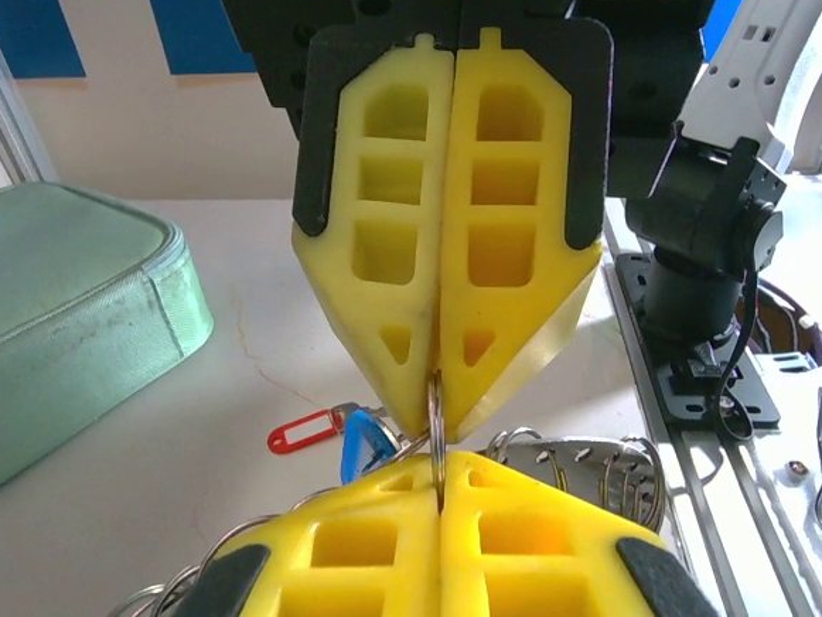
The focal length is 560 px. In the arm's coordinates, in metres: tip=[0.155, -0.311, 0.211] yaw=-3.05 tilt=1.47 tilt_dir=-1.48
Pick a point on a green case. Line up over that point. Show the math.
Green case: at (95, 306)
Going straight down, the gripper lands at: (443, 483)
Error right in the image ≈ -0.226 m
Error up in the image ≈ 0.228 m
Image right, in the arm's axes = (cos(yaw), sin(yaw)) = (cos(-3.05), sin(-3.05)) = (-0.996, -0.091)
Image up, in the arm's axes = (-sin(yaw), cos(yaw)) = (0.091, -0.996)
Move = error right * image right + error up * image up = -0.226 * (-0.996, -0.091) + 0.228 * (0.091, -0.996) = (0.246, -0.207) m
Goal = tip + move = (0.155, -0.311) + (0.246, -0.207) = (0.401, -0.518) m
Length of the move = sqrt(0.246^2 + (-0.207)^2) = 0.322 m
Lined up before moving (within 0.02 m)? 0.322 >= 0.02, so no
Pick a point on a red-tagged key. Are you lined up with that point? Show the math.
Red-tagged key: at (293, 436)
Going straight down, the gripper lands at: (443, 483)
Error right in the image ≈ -0.105 m
Error up in the image ≈ 0.186 m
Image right, in the arm's axes = (cos(yaw), sin(yaw)) = (cos(-3.05), sin(-3.05)) = (-0.996, -0.091)
Image up, in the arm's axes = (-sin(yaw), cos(yaw)) = (0.091, -0.996)
Move = error right * image right + error up * image up = -0.105 * (-0.996, -0.091) + 0.186 * (0.091, -0.996) = (0.122, -0.176) m
Goal = tip + move = (0.155, -0.311) + (0.122, -0.176) = (0.277, -0.487) m
Length of the move = sqrt(0.122^2 + (-0.176)^2) = 0.214 m
Lined up (within 0.02 m)? 0.214 >= 0.02, so no
